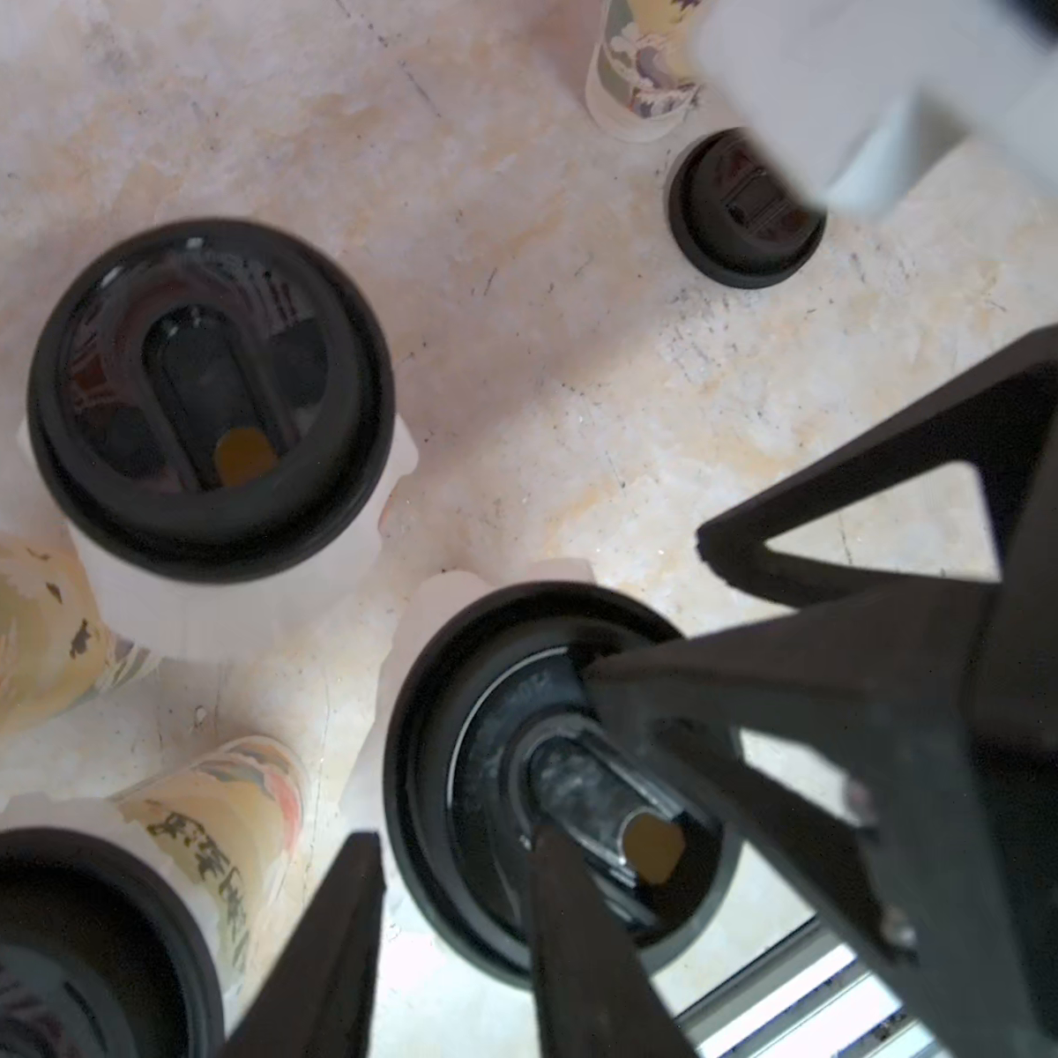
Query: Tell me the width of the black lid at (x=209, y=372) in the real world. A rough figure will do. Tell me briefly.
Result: For the black lid at (x=209, y=372), the width is 8 cm.
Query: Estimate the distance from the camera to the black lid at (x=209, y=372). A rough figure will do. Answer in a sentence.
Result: The camera is separated from the black lid at (x=209, y=372) by 14 cm.
